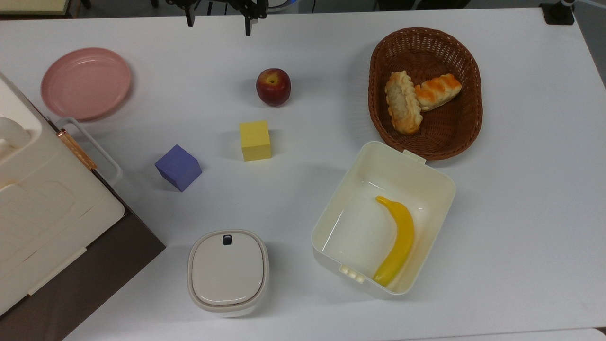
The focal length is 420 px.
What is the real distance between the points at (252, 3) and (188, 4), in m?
0.10
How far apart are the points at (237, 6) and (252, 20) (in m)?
0.04
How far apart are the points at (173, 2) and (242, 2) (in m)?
0.11
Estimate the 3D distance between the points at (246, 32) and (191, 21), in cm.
8.9
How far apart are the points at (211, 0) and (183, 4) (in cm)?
4.6
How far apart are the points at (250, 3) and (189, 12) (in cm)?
9.7
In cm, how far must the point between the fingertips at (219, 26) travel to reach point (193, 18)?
4.3
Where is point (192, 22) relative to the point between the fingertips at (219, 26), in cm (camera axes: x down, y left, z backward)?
-0.3, 4.3, 0.8
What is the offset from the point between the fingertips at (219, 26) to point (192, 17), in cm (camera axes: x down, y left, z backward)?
-1.1, 4.2, 0.9
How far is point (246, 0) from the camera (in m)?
0.64
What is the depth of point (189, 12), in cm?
65.2
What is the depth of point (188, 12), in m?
0.65
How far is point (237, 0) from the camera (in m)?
0.61
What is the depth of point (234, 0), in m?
0.61
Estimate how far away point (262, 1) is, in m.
0.61
